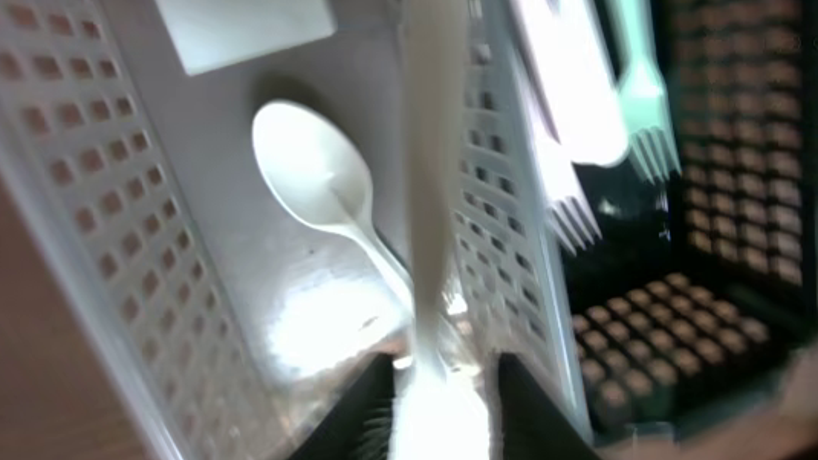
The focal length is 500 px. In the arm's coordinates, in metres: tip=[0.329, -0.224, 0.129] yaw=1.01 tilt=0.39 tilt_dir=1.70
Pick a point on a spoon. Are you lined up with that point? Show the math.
Spoon: at (308, 158)
Where the gripper would land: (343, 216)
Offset right in the picture: about -0.014 m
Offset up in the picture: about 0.026 m
Picture right, in the arm's axes = (cos(yaw), sin(yaw)) = (cos(1.01), sin(1.01)) = (0.532, 0.847)
Picture up, in the arm's axes = (-sin(yaw), cos(yaw)) = (-0.847, 0.532)
Move = offset right * picture right + offset up * picture up = -0.014 * (0.532, 0.847) + 0.026 * (-0.847, 0.532) = (-0.029, 0.002) m
New position = tip + move = (0.329, -0.224) + (-0.029, 0.002) = (0.300, -0.222) m
Distance to move = sqrt((-0.029)^2 + 0.002^2) = 0.029 m
Lined up (within 0.02 m)? 0.029 >= 0.02, so no
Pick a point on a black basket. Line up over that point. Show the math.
Black basket: at (733, 231)
Where the gripper would land: (343, 216)
Offset right in the picture: about 0.176 m
Offset up in the picture: about -0.008 m
Picture right, in the arm's axes = (cos(yaw), sin(yaw)) = (cos(1.01), sin(1.01)) = (0.532, 0.847)
Picture up, in the arm's axes = (-sin(yaw), cos(yaw)) = (-0.847, 0.532)
Move = offset right * picture right + offset up * picture up = 0.176 * (0.532, 0.847) + (-0.008) * (-0.847, 0.532) = (0.100, 0.145) m
New position = tip + move = (0.329, -0.224) + (0.100, 0.145) = (0.429, -0.079) m
Distance to move = sqrt(0.100^2 + 0.145^2) = 0.176 m
Lined up to begin with (within 0.02 m)? 0.176 >= 0.02, so no
